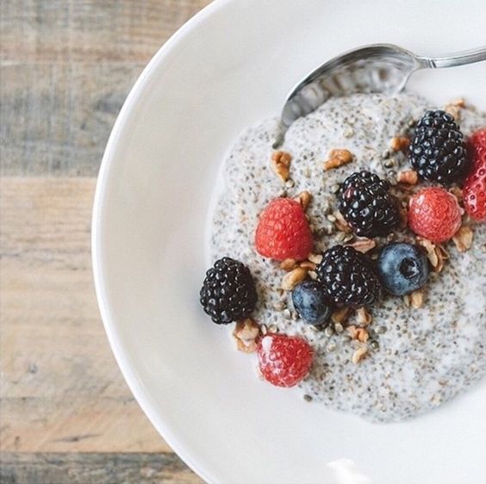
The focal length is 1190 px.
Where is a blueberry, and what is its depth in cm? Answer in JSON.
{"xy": [402, 268], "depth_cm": 38.5}
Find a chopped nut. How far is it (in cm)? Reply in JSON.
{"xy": [434, 254], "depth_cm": 39.1}
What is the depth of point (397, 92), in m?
0.41
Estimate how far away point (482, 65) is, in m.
0.41
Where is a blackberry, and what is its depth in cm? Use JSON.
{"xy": [438, 148], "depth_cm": 38.2}
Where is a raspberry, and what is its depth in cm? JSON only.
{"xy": [283, 231], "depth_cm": 38.4}
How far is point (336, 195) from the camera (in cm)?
39.4
